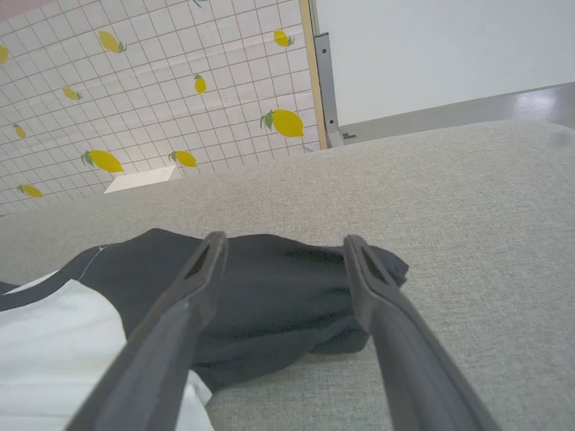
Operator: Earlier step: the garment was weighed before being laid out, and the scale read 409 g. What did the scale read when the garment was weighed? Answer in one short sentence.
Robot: The scale read 409 g.
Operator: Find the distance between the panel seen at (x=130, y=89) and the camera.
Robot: Approx. 0.782 m
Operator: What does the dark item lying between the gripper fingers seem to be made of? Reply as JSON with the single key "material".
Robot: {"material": "fabric"}
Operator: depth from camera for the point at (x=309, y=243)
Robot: Approx. 0.244 m
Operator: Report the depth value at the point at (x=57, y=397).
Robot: Approx. 0.164 m
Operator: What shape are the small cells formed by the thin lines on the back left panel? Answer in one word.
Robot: Square
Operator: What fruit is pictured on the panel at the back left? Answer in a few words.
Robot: Yellow lemons with leaves
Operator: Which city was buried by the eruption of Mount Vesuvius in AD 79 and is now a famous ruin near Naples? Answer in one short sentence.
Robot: The city was Pompeii.
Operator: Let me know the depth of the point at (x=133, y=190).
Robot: Approx. 0.387 m
